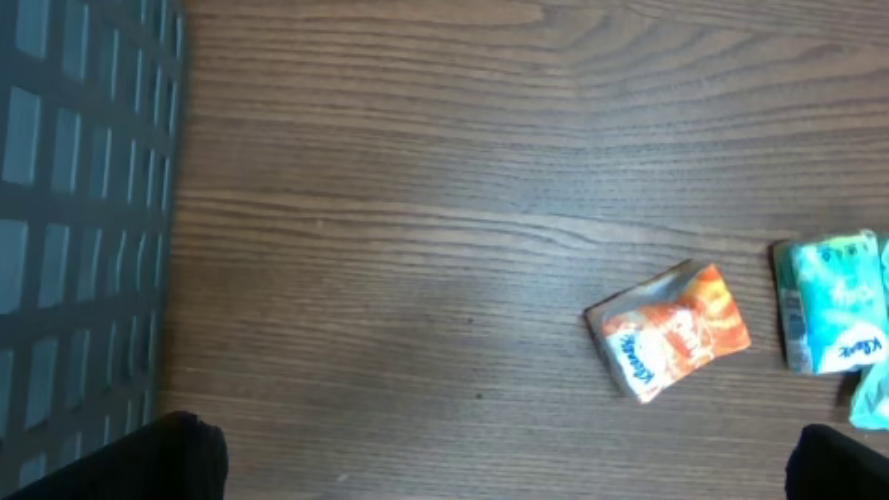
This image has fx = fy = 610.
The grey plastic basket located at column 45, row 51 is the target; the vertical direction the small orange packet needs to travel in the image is up.
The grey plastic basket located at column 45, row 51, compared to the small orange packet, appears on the left side in the image.
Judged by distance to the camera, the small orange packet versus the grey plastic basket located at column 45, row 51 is farther.
